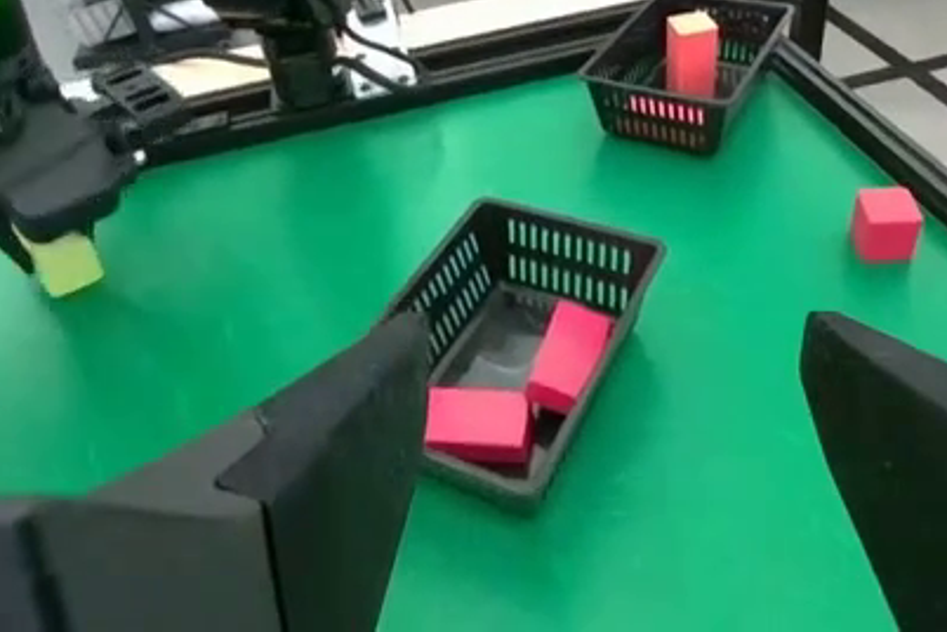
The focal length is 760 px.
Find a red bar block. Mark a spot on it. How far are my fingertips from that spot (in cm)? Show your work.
Where the fingertips would meet: pixel (617, 340), depth ~ 10.9 cm
Red bar block: pixel (573, 347), depth ~ 37.8 cm
Ahead = object depth - fingertip depth = 37.8 - 10.9 = 26.9 cm
Right of the fingertips ~ 0.4 cm
Down from the fingertips ~ 4.9 cm
Straight-line distance = sqrt(ahead**2 + right**2 + down**2) = sqrt(26.9**2 + 0.4**2 + 4.9**2) = 27.3 cm
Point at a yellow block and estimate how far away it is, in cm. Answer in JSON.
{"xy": [60, 277], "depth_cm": 46.9}
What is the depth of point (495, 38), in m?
0.655
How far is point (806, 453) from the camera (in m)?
0.348
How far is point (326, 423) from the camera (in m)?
0.070
